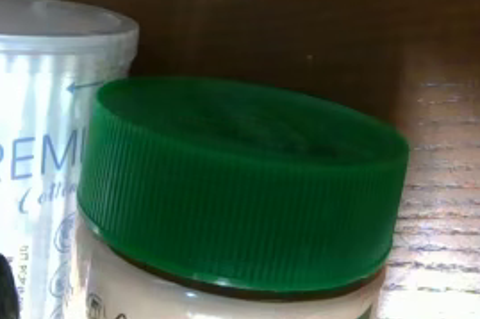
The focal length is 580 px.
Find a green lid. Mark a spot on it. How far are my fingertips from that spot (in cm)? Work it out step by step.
Where the fingertips would meet: pixel (268, 304), depth ≈ 9.5 cm
Green lid: pixel (241, 186), depth ≈ 9.2 cm
Ahead = object depth - fingertip depth = 9.2 - 9.5 = -0.3 cm
Right of the fingertips ≈ -0.4 cm
Down from the fingertips ≈ -2.0 cm
Straight-line distance = √(ahead² + right² + down²) = √((-0.3)² + (-0.4)² + (-2.0)²) = 2.1 cm
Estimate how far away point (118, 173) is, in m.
0.098
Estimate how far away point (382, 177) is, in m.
0.103
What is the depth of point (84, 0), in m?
0.171
